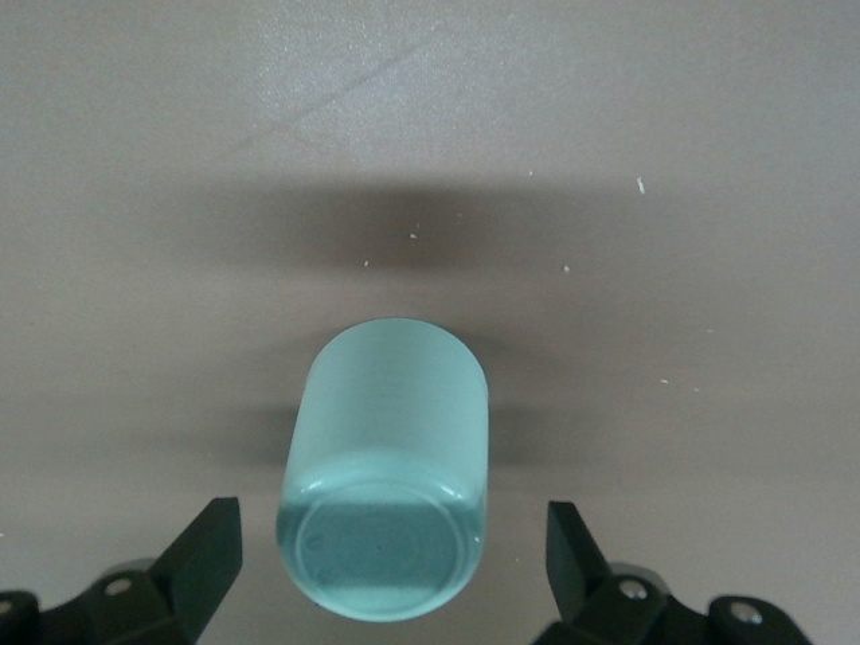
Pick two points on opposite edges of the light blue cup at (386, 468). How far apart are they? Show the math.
Physical size ≈ 5.7 cm
Edges: (289, 454), (485, 484)
Size in pixels = √((485 − 289)² + (484 − 454)²) = 198 px
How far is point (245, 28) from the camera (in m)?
0.169
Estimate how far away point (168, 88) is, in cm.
17.4
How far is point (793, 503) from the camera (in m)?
0.234
